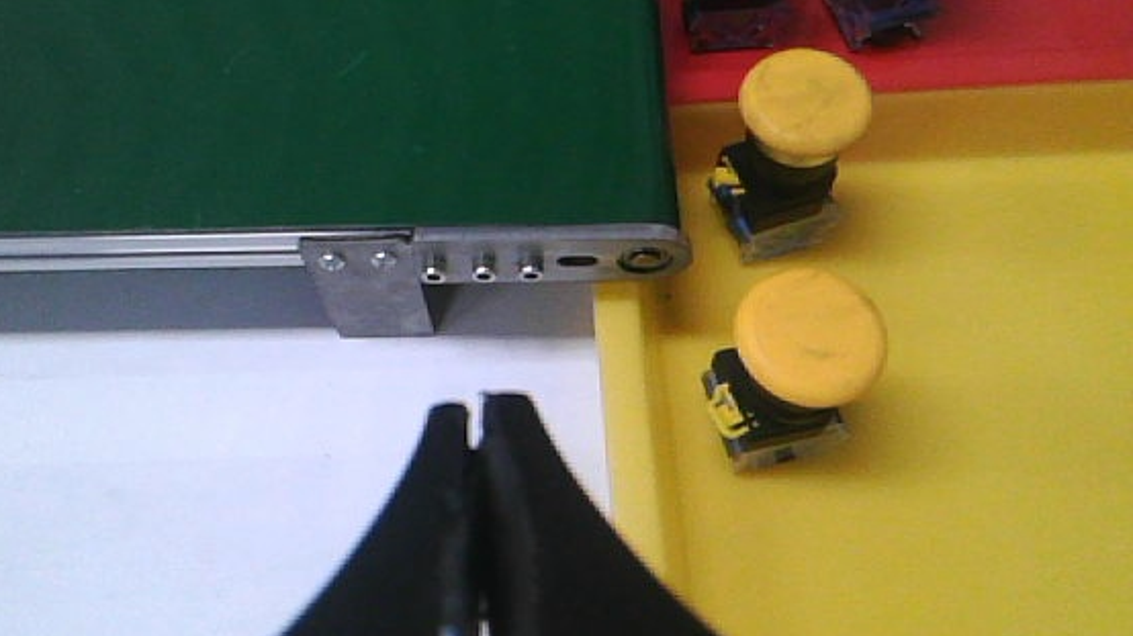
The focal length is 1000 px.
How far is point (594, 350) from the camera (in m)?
0.347
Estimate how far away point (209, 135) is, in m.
0.313
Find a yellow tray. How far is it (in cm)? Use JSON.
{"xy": [925, 569], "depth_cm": 30.2}
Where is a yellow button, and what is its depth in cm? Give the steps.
Location: (808, 330)
Edge pixels: (762, 385), (857, 290)
Apparent span = √((857 − 762)² + (385 − 290)²) = 134 px
Actual span ≈ 3.7 cm
Depth = focal length × actual span / apparent span = 1000 × 3.7 / 134 = 27.6 cm
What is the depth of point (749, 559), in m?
0.308
